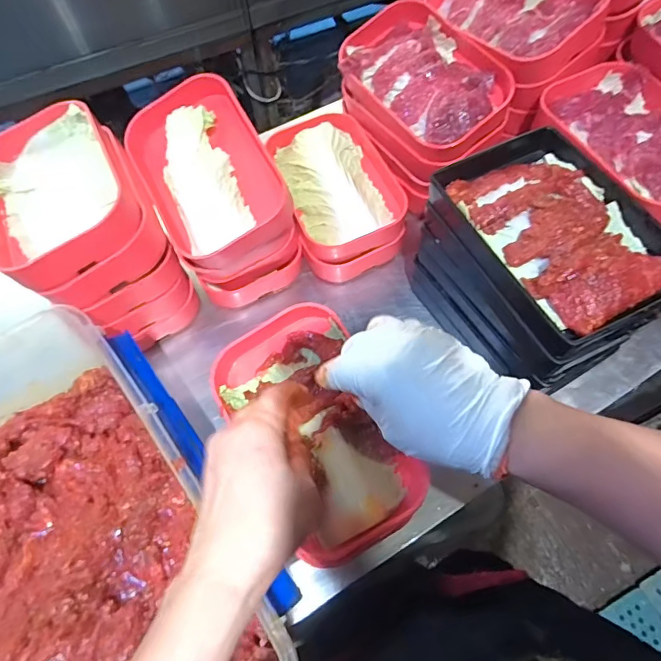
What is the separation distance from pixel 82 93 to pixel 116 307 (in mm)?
970

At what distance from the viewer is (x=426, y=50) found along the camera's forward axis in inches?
20.49

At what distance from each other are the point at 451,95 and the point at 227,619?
495 mm

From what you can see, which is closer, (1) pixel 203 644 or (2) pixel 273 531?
(1) pixel 203 644

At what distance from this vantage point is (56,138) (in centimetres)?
46.8

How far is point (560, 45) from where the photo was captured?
47.8cm

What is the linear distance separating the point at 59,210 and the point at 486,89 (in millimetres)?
450

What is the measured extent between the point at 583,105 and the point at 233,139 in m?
0.364

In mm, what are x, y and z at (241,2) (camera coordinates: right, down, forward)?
(-202, -749, 1082)

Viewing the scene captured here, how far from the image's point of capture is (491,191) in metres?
0.407

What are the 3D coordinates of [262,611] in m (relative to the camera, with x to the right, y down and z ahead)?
(-0.044, 0.182, 0.307)

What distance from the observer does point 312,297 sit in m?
0.558

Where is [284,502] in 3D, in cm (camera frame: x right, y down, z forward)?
(-2.5, 9.3, 25.5)

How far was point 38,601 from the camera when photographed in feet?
1.280

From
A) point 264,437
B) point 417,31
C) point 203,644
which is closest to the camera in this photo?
point 203,644

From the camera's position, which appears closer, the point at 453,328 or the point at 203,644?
the point at 203,644

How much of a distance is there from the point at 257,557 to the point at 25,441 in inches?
13.90

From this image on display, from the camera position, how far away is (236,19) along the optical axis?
1101 millimetres

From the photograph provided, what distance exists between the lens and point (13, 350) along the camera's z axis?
43.0 cm

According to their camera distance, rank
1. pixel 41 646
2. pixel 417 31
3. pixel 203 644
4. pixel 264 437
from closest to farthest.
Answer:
pixel 203 644
pixel 264 437
pixel 41 646
pixel 417 31

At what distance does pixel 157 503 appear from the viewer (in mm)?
421

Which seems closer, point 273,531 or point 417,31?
point 273,531

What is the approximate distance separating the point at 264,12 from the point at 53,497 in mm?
1143
